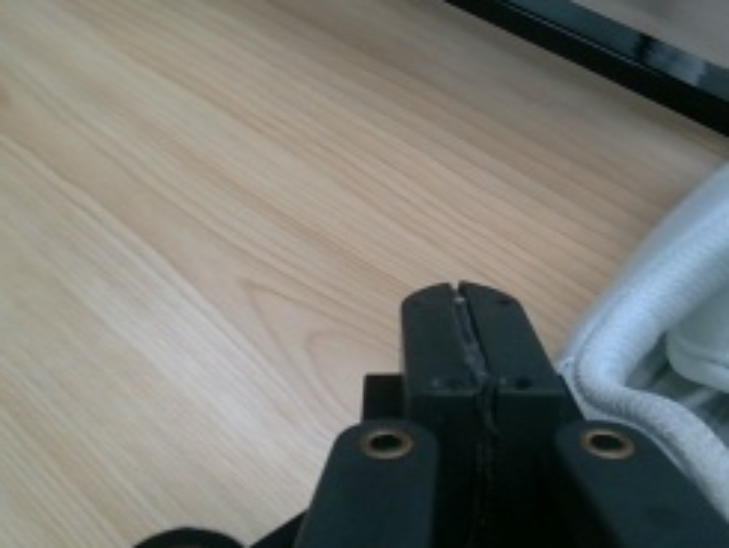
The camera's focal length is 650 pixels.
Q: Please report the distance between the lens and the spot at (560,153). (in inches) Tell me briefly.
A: Roughly 10.4 inches.
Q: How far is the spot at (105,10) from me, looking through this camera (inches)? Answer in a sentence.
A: The camera is 12.5 inches from the spot at (105,10).
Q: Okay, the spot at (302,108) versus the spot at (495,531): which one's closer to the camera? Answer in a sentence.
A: The spot at (495,531) sits closer.
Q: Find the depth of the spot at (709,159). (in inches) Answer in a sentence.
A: The depth is 10.5 inches.
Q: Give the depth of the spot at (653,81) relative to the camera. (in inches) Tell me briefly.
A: Close to 11.3 inches.
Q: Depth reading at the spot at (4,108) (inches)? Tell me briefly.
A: Close to 10.5 inches.
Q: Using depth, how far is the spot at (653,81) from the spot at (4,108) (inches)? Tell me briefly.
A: Looks like 10.8 inches.
